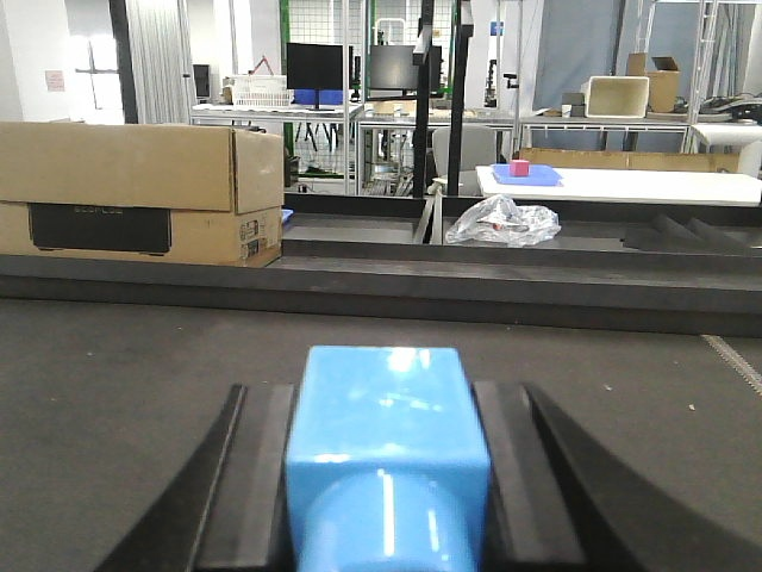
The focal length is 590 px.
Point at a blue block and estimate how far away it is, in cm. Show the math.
Location: (387, 447)
Endpoints: (286, 458), (489, 458)
Apparent span = 489 - 286 = 203 px
Real span ≈ 2.9 cm
Distance = focal length · real span / apparent span = 590 · 2.9 / 203 = 8.4 cm
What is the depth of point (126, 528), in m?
0.51
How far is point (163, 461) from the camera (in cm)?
58.5
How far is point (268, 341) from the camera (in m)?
0.83
